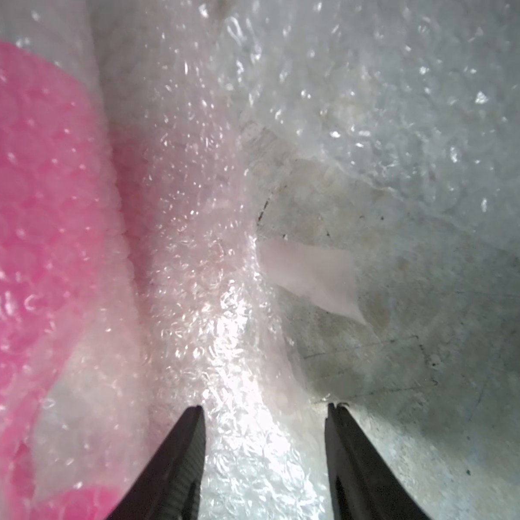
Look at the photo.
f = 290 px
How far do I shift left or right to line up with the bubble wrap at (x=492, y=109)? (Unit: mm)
For the bubble wrap at (x=492, y=109): 73 mm to the right.
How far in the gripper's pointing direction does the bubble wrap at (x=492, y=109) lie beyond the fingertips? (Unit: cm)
3.8 cm from the fingertips.
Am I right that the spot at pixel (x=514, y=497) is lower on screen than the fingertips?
Yes.
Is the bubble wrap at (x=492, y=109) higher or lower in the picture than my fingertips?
The bubble wrap at (x=492, y=109) is higher in the picture.
